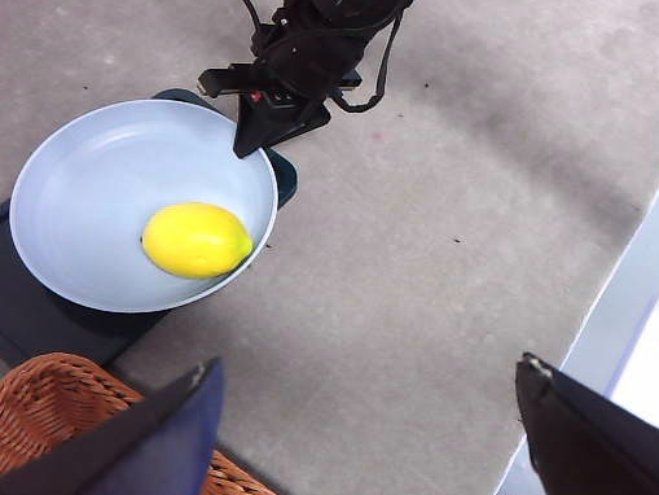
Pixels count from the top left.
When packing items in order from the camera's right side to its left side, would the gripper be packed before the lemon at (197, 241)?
yes
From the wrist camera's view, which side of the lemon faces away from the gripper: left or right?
left
